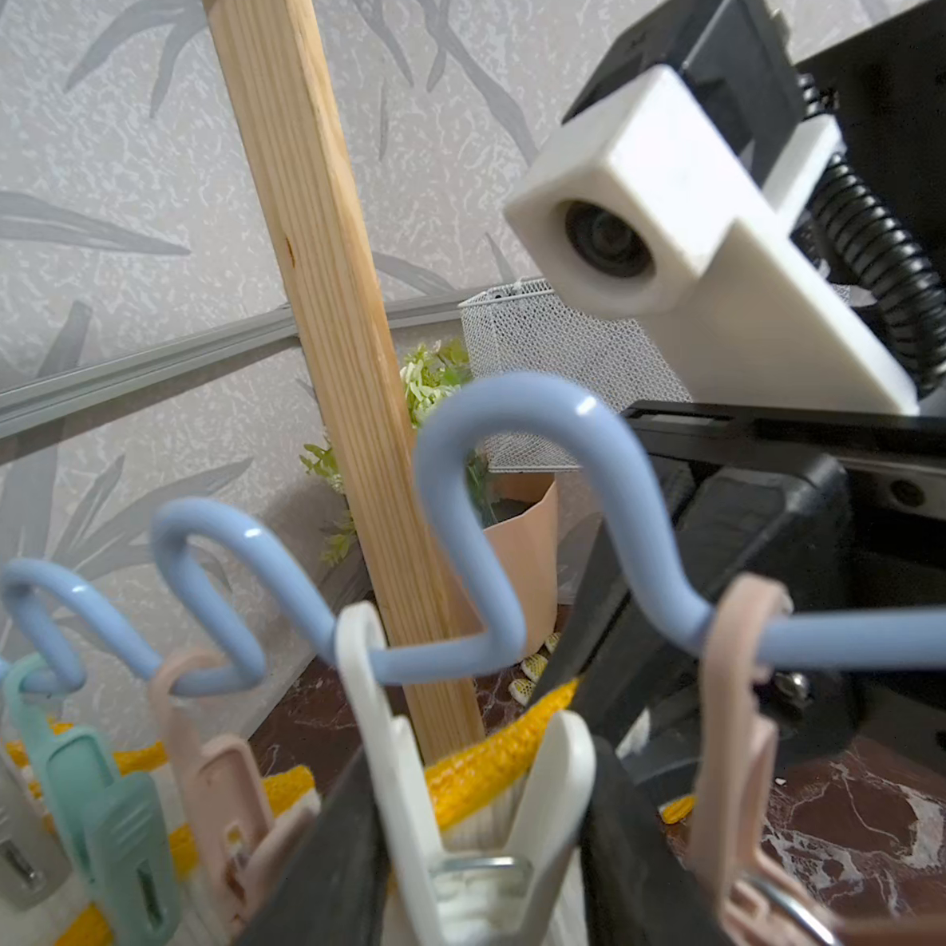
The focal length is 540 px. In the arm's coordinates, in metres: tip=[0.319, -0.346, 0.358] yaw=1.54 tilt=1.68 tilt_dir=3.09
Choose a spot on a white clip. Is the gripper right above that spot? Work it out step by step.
White clip: at (474, 897)
Going straight down, the gripper lands at: (486, 772)
Error right in the picture: about -0.004 m
Error up in the picture: about -0.016 m
Picture right, in the arm's axes = (cos(yaw), sin(yaw)) = (cos(1.54), sin(1.54)) = (0.031, 1.000)
Picture up, in the arm's axes = (-sin(yaw), cos(yaw)) = (-1.000, 0.031)
Move = error right * picture right + error up * picture up = -0.004 * (0.031, 1.000) + (-0.016) * (-1.000, 0.031) = (0.016, -0.004) m
Goal = tip + move = (0.319, -0.346) + (0.016, -0.004) = (0.335, -0.350) m
Length of the move = sqrt(0.016^2 + (-0.004)^2) = 0.016 m
Lined up (within 0.02 m)? 0.016 < 0.02, so yes
